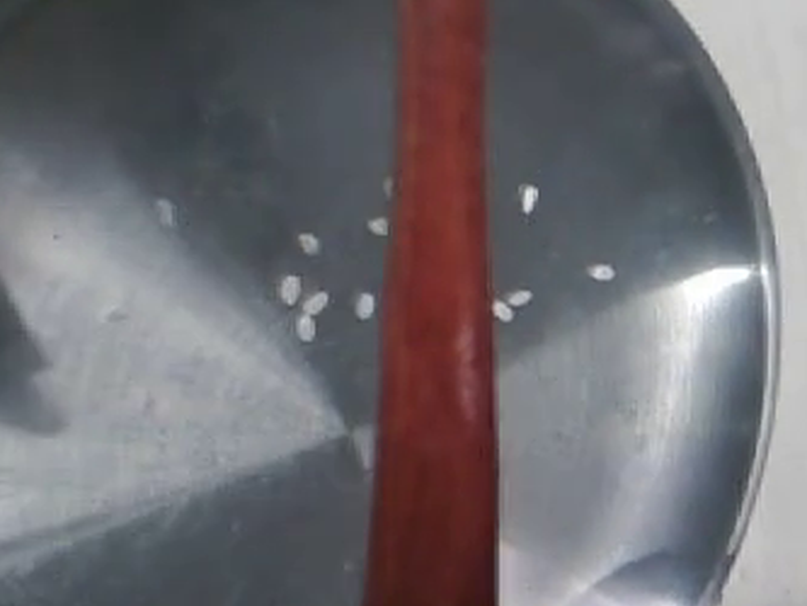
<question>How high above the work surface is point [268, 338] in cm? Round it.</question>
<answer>0</answer>
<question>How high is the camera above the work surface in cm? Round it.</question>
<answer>19</answer>
